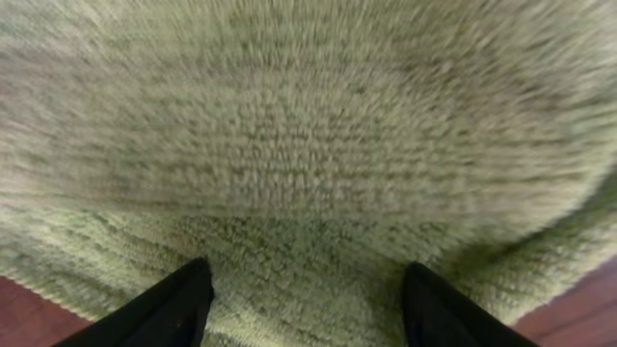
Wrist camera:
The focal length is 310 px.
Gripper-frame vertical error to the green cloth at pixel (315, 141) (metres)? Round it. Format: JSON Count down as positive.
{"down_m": -0.05}

